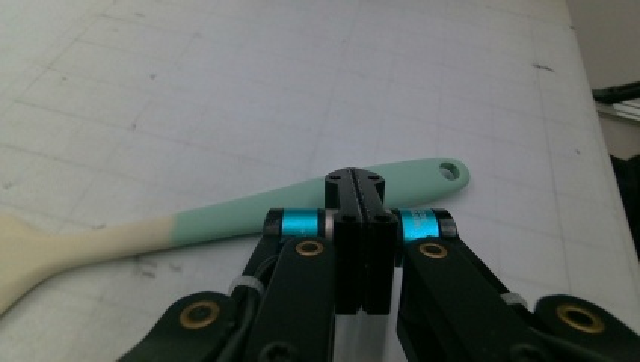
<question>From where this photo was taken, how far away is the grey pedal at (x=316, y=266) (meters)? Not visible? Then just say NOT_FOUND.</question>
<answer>NOT_FOUND</answer>
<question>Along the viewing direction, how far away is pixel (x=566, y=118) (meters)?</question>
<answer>0.152 meters</answer>
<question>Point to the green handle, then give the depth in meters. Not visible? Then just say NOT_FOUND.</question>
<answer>(x=286, y=199), 0.101 meters</answer>
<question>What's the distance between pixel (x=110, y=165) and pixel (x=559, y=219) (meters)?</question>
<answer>0.169 meters</answer>
